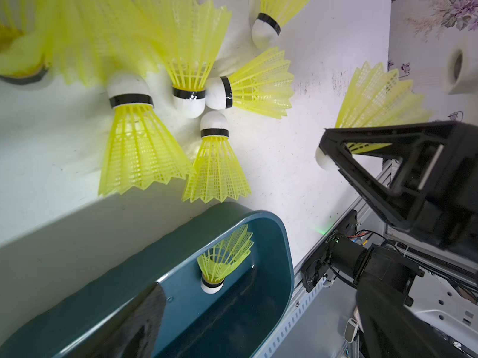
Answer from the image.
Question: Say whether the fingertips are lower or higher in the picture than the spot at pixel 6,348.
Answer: In the picture, the fingertips appear higher than the spot at pixel 6,348.

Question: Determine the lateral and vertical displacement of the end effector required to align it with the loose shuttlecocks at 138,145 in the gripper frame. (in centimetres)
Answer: Shift 8.2 centimetres to the left and 4.6 centimetres up.

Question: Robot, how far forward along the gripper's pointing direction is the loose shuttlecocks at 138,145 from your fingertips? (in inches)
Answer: 2.5 inches more.

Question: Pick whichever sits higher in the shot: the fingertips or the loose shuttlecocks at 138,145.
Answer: The loose shuttlecocks at 138,145 is higher in the shot.

